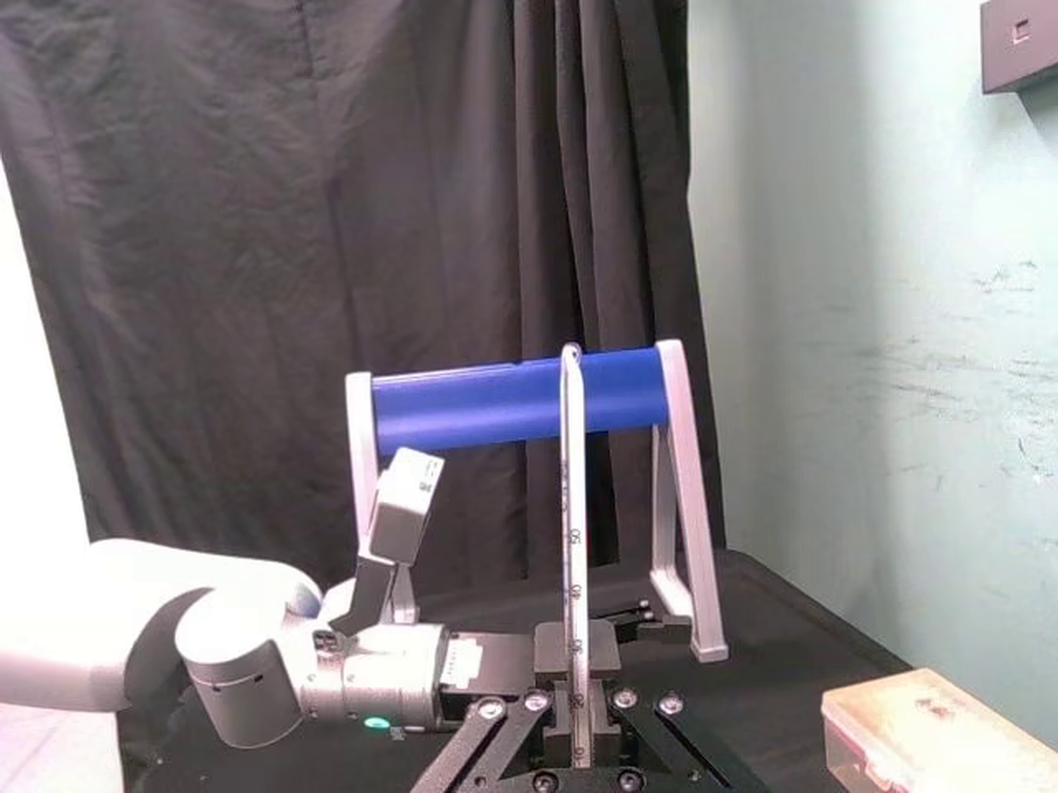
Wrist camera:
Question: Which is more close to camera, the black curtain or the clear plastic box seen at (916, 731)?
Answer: clear plastic box

